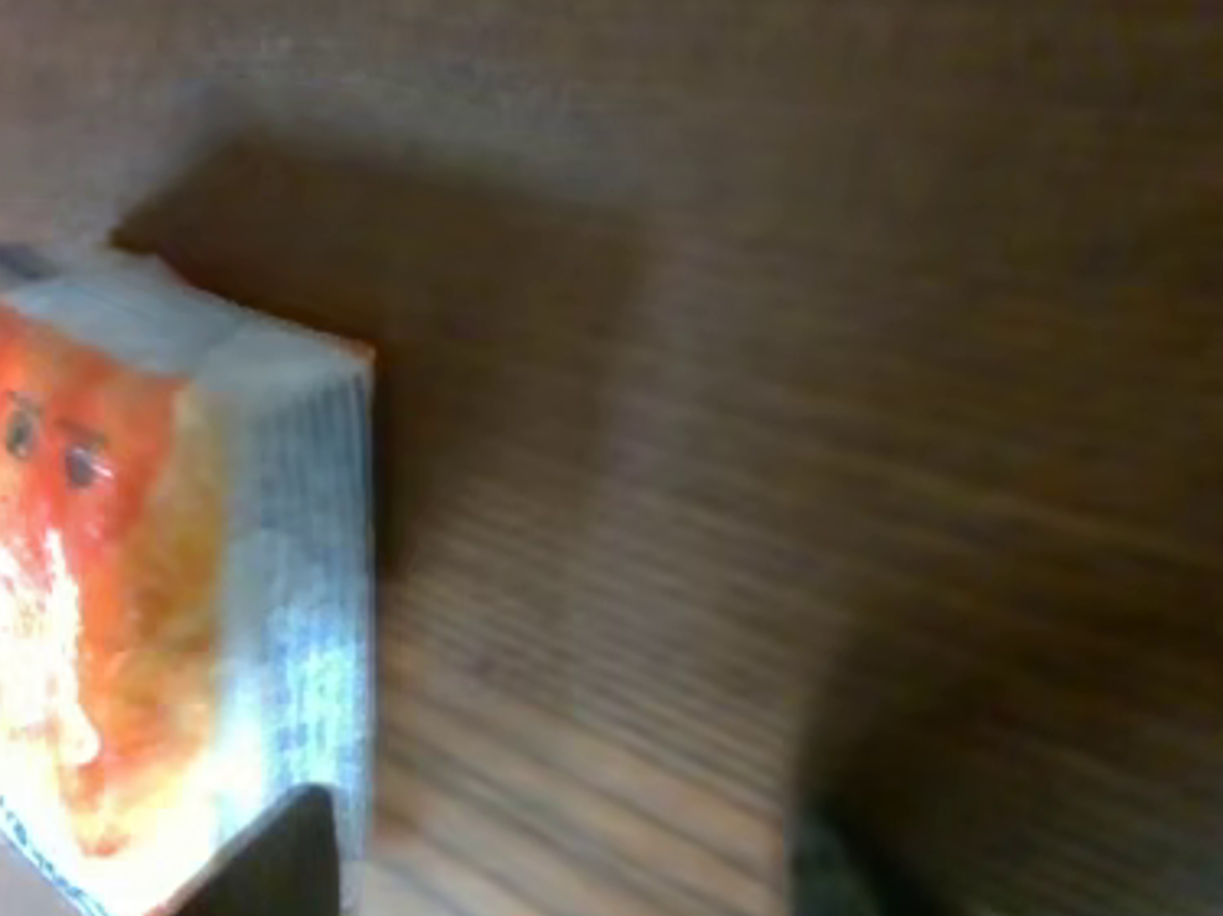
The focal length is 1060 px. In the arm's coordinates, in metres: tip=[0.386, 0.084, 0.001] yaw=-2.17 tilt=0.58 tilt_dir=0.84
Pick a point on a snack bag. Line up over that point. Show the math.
Snack bag: at (135, 422)
Spot straight below the gripper: (637, 763)
Gap right in the image ≈ -0.039 m
Gap up in the image ≈ 0.035 m
Image right, in the arm's axes = (cos(yaw), sin(yaw)) = (cos(-2.17), sin(-2.17)) = (-0.564, -0.826)
Image up, in the arm's axes = (-sin(yaw), cos(yaw)) = (0.826, -0.564)
Move = gap right × image right + gap up × image up = -0.039 × (-0.564, -0.826) + 0.035 × (0.826, -0.564) = (0.051, 0.012) m
Goal = tip + move = (0.386, 0.084) + (0.051, 0.012) = (0.437, 0.096) m
Distance to move = √(0.051² + 0.012²) = 0.052 m
Lined up already (within 0.02 m)? 0.052 ≥ 0.02, so no
